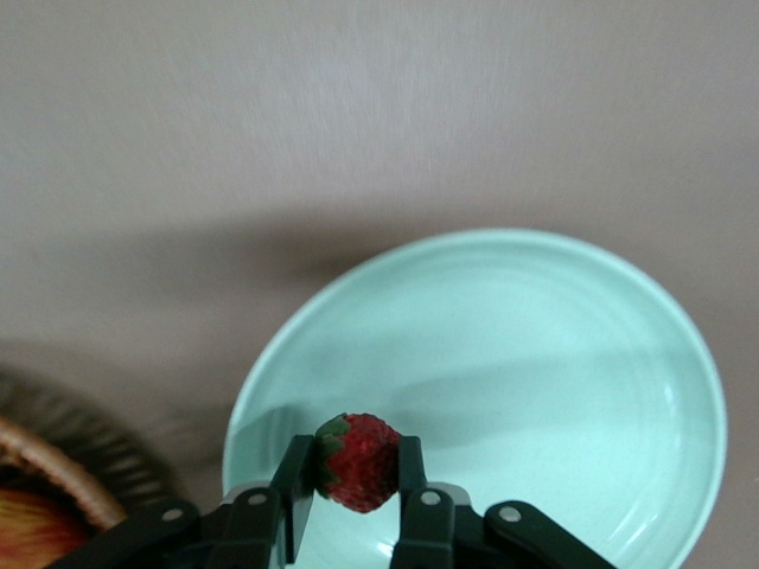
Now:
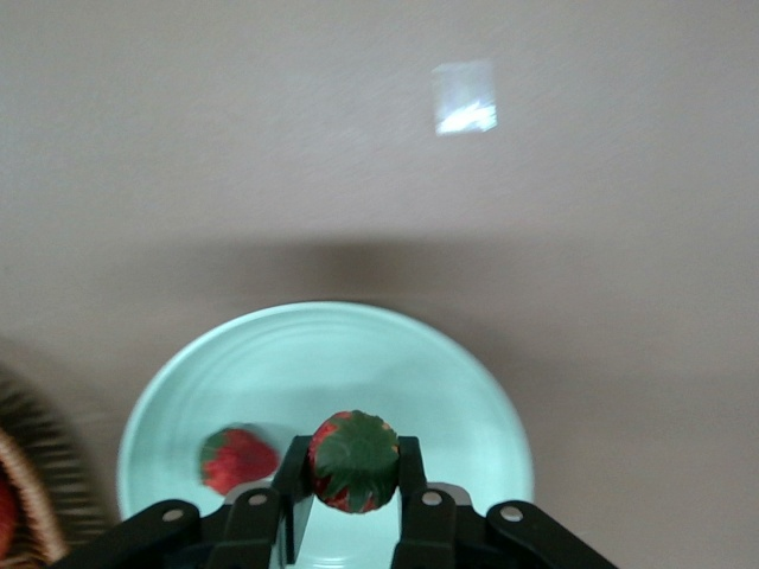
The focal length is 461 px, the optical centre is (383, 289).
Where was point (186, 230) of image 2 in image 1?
[258, 172]
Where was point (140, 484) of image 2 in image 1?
hidden
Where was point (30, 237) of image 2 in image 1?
[58, 211]
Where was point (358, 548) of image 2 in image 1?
hidden
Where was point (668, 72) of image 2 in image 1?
out of view
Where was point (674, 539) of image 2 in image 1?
out of view
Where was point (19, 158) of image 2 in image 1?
[28, 107]
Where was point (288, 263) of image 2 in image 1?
[392, 197]
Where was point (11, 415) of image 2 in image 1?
[72, 438]
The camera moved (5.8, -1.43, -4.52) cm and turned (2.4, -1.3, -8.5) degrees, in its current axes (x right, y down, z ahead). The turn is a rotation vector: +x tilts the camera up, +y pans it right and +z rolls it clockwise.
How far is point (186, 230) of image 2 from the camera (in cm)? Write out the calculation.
In image 1: (258, 172)
Lens distortion: small
With the camera's turn undone = (258, 172) rotated by (-2.4, 1.3, 8.5) degrees = (287, 177)
Parallax in x = 287 − 186 = 101 px
Pixels from centre = 287 − 383 = -96 px
Depth = (focal length × move right − pixels from centre × move ahead) ÷ parallax = (461 × 5.8 − (-96) × (-4.52)) ÷ 101 = (2673.8 − 433.92) ÷ 101 = 2239.88 ÷ 101 = 22.2 cm
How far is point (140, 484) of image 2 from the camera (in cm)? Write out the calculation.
In image 1: hidden, so can't triangulate
Depth ≈ 22.3 cm
